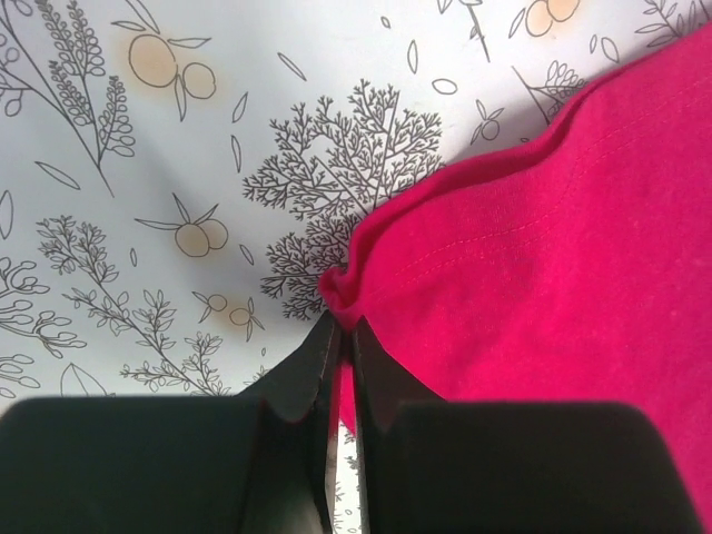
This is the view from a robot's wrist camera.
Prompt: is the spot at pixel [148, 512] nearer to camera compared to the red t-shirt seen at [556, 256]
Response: yes

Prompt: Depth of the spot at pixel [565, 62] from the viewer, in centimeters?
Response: 12.2cm

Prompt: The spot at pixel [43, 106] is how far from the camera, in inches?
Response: 4.1in

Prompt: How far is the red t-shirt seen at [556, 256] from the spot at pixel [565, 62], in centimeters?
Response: 6.3cm

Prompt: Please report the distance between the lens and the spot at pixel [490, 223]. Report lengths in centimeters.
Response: 14.2cm

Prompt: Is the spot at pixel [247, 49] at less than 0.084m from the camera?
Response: no

